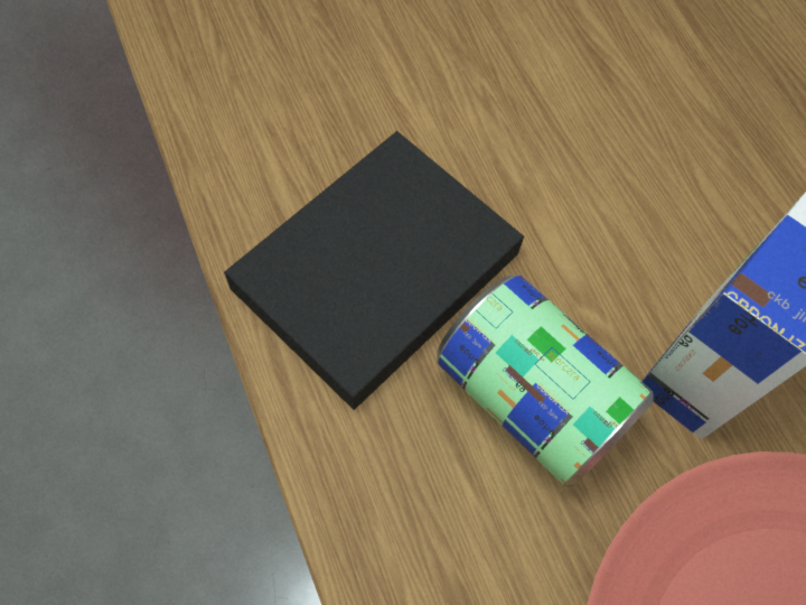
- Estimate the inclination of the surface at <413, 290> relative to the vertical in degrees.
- Around 90°.
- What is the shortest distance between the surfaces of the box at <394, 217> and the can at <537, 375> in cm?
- Around 1.7 cm.
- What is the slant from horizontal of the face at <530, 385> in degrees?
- Around 34°.
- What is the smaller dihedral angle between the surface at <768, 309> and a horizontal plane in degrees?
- Around 0°.
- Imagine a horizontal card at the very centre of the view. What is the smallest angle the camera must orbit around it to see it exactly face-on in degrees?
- Around 25°.
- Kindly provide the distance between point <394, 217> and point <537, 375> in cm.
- Around 15.3 cm.
